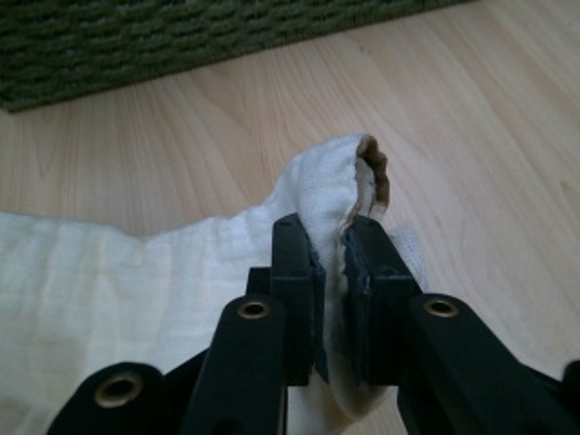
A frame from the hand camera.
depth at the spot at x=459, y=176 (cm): 22.5
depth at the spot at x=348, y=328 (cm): 8.1
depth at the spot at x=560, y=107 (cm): 24.4
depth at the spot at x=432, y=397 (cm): 6.2
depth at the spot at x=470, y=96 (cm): 25.4
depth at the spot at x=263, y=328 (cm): 6.2
